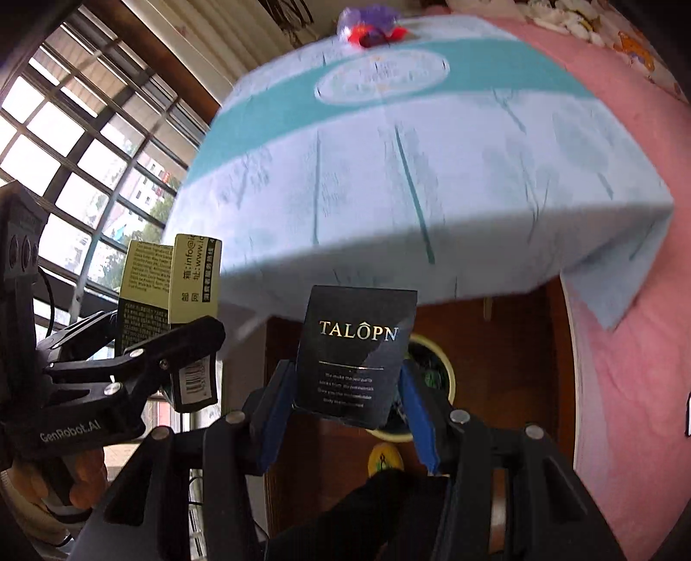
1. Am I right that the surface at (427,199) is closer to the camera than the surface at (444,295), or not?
yes
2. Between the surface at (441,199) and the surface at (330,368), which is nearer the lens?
In the depth comparison of the surface at (330,368) and the surface at (441,199), the closer one is the surface at (330,368).
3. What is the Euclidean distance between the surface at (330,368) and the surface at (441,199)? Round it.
Going straight from the surface at (330,368) to the surface at (441,199) covers 6 inches.
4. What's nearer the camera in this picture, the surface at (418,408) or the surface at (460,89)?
Between the surface at (418,408) and the surface at (460,89), the one that comes first in depth is the surface at (418,408).
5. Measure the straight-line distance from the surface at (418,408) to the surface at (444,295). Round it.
The Euclidean distance from the surface at (418,408) to the surface at (444,295) measures 9 inches.
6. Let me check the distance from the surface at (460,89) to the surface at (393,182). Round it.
A straight line from the surface at (460,89) to the surface at (393,182) would be 7 inches long.
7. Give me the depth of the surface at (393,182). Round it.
The surface at (393,182) has a depth from the camera of 8 inches.
